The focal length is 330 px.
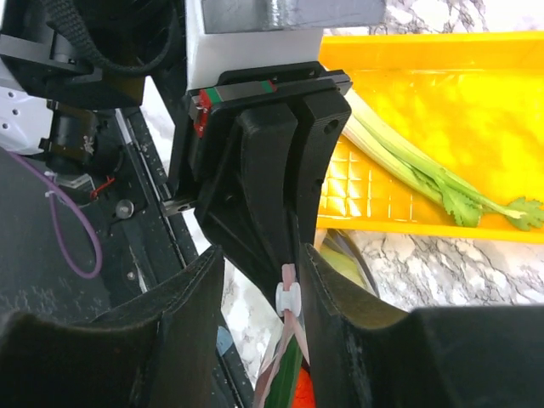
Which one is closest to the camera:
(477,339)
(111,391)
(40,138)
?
(477,339)

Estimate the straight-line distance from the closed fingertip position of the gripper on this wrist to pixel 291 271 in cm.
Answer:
2.6

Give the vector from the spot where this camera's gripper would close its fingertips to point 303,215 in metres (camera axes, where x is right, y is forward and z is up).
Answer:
(0.020, 0.013, 0.015)

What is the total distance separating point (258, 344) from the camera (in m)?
0.449

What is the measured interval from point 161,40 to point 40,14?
8.4 centimetres

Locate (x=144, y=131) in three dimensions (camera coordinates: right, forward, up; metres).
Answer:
(-0.207, 0.531, 0.119)

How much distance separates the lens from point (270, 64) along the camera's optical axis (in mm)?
127

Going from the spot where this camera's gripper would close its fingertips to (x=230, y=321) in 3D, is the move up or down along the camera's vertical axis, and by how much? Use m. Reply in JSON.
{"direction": "down", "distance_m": 0.141}

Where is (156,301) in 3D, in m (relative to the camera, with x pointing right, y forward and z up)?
(-0.030, 0.084, -0.024)

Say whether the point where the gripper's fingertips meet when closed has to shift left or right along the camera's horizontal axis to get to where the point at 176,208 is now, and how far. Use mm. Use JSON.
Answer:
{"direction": "left", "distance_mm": 48}

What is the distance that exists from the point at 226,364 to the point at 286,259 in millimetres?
355

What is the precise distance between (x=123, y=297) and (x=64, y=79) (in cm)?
37.6

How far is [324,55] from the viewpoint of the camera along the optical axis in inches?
17.57

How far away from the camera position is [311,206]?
0.540 feet

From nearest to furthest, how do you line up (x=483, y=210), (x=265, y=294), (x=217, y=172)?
1. (x=217, y=172)
2. (x=265, y=294)
3. (x=483, y=210)

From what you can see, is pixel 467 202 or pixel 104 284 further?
pixel 104 284

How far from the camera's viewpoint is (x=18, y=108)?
0.348 metres

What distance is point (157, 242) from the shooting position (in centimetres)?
49.7

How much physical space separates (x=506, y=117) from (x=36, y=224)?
0.711m

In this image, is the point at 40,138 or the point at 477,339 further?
the point at 40,138

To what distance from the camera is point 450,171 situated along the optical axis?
16.31 inches

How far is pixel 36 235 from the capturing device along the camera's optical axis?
0.533 meters

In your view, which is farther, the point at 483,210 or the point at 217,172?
the point at 483,210

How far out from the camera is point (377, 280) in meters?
0.433

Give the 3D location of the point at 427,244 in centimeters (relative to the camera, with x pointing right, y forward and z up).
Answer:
(19.8, 42.8, -5.0)

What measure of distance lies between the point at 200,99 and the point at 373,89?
40.5cm

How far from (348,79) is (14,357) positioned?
0.155 meters
